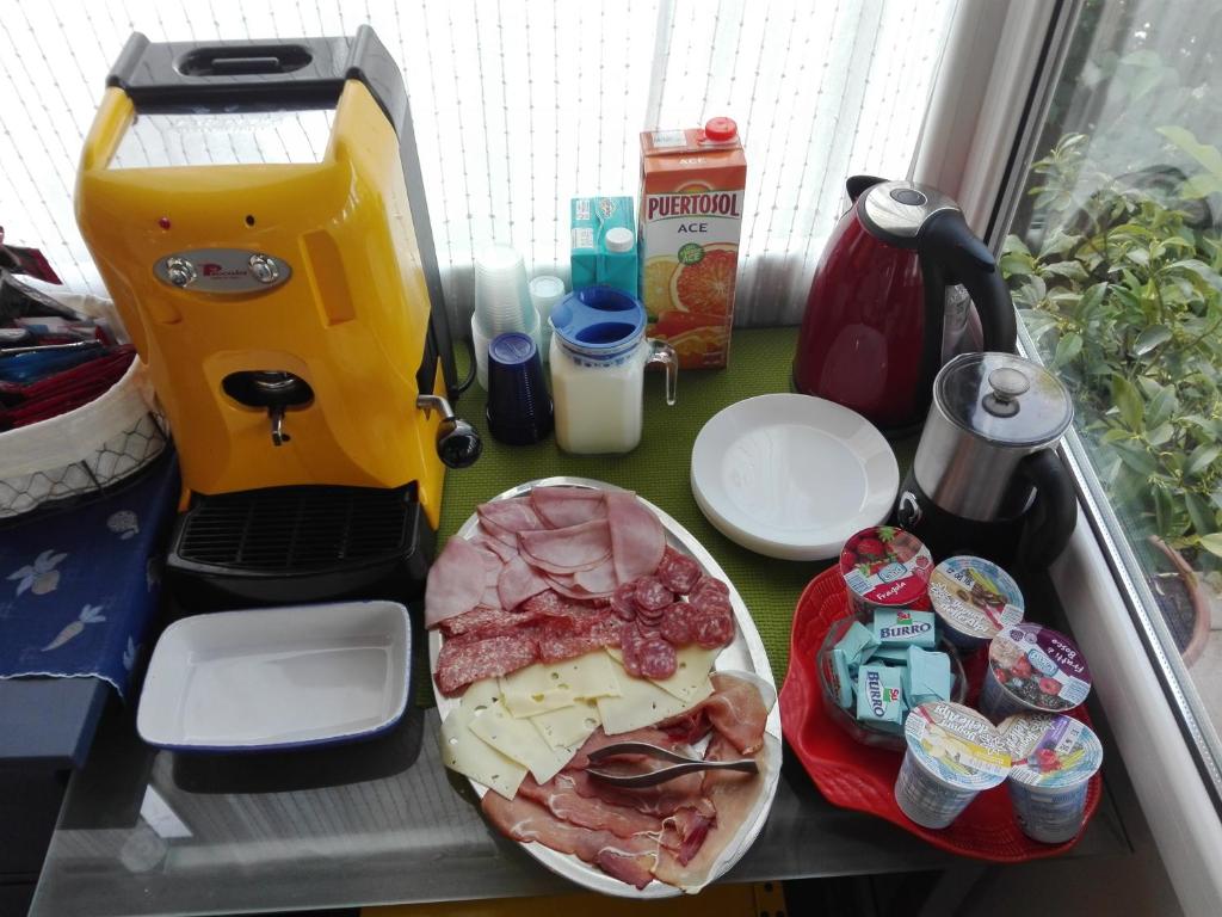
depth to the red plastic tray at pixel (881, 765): 108.1 centimeters
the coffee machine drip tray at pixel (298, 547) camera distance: 113.6 centimeters
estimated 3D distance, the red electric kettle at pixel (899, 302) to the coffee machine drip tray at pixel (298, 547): 57.5 centimeters
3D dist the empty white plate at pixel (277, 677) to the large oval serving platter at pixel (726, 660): 38.3 centimeters
